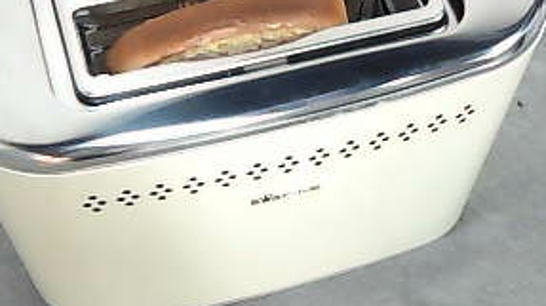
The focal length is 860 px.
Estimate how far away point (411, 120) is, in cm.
34.7
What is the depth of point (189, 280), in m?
0.421
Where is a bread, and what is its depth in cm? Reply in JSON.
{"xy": [261, 18], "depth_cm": 32.9}
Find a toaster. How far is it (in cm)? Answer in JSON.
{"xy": [185, 185], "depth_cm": 34.1}
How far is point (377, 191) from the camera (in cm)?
39.3
